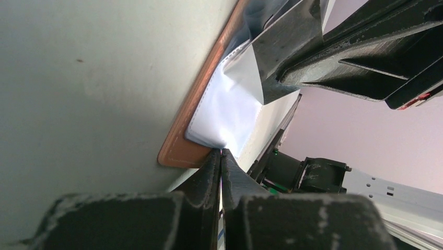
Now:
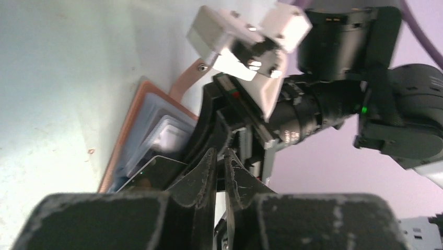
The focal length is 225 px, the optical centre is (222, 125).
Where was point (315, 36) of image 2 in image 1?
out of view
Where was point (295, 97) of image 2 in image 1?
out of view
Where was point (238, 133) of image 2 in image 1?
moved
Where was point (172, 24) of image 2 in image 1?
out of view
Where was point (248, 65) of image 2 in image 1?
out of view
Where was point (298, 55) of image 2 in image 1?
out of view
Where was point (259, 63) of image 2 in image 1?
out of view
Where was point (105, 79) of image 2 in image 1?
out of view
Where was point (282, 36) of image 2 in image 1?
out of view
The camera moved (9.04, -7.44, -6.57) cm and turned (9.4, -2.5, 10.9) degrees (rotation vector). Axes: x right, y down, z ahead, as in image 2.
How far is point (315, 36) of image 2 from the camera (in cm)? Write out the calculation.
In image 1: out of view, so can't triangulate
Estimated depth: about 16.6 cm
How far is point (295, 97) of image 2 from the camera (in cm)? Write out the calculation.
In image 1: out of view, so can't triangulate
Estimated depth: about 18.6 cm
